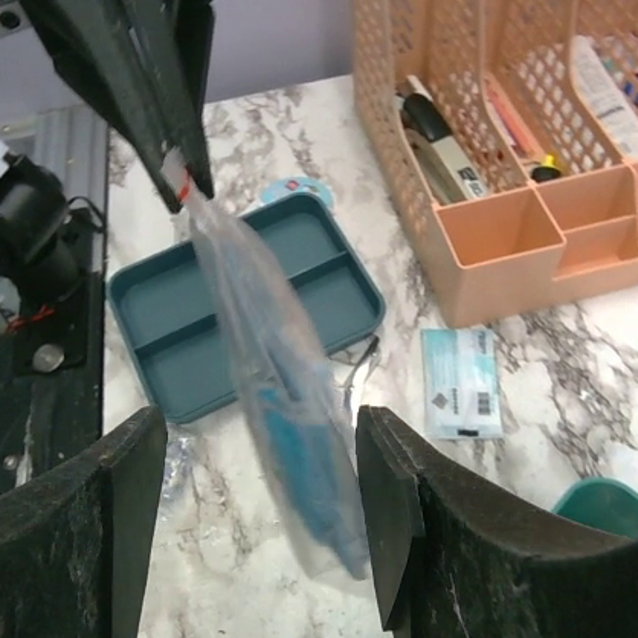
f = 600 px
is the flat teal tray at 188,339 right of my fingertips? Return JSON. -> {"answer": false}
Left or right: which lateral move takes the gripper away from the small printed packet? Return JSON. -> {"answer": "left"}
